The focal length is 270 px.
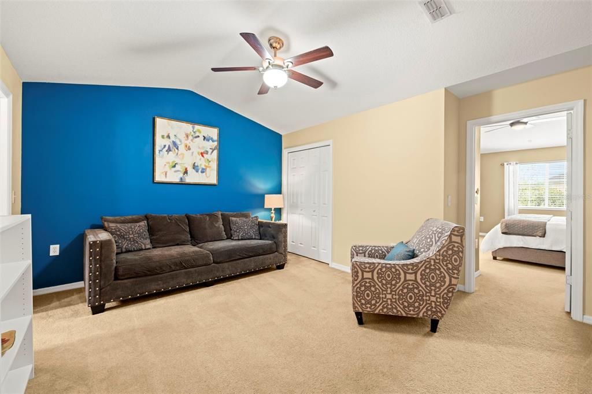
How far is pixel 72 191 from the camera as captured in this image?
3.24m

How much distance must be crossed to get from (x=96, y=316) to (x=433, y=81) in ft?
13.6

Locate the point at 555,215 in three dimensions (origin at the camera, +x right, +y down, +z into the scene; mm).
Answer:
(6309, 442, 6590)

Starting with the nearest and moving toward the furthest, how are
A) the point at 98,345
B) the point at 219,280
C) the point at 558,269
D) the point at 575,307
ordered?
the point at 98,345, the point at 575,307, the point at 219,280, the point at 558,269

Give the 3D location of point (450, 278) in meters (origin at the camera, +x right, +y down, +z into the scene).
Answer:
(1.22, 0.64, 2.15)

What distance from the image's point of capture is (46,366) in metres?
1.78

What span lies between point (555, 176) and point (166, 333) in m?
8.69

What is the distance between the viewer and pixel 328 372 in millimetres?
1740

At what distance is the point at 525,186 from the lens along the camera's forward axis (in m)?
7.01

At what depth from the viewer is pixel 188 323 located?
93.8 inches

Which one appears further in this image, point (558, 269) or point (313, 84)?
point (558, 269)

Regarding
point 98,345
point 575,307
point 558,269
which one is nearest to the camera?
point 98,345

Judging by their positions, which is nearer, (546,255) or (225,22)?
(225,22)

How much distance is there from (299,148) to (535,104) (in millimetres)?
3208

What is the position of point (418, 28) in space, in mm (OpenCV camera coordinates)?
(1024, -1416, 2273)

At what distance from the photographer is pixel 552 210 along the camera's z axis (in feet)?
21.9

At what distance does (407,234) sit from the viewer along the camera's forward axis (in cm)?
336

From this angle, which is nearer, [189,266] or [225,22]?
[225,22]

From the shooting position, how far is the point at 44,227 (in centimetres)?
308

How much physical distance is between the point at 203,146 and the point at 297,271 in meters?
2.39

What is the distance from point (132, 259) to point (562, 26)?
427 cm

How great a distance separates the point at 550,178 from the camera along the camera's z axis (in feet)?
21.8

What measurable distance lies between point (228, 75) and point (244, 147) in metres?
1.45
